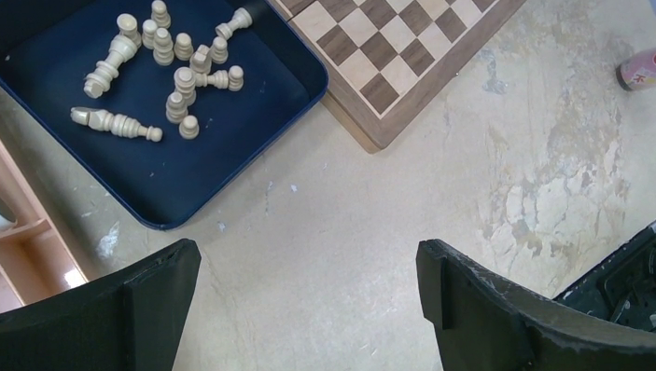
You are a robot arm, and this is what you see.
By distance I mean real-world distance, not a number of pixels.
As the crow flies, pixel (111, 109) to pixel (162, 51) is 62 millimeters.
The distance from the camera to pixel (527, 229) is 447 millimeters.
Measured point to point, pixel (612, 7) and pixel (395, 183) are 447 millimeters apart.
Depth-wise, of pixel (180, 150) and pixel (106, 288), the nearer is pixel (106, 288).
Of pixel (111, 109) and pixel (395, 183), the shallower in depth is pixel (111, 109).
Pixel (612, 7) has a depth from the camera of 554 millimeters.
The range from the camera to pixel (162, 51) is 319 millimeters.
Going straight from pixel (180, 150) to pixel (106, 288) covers 255 millimeters.
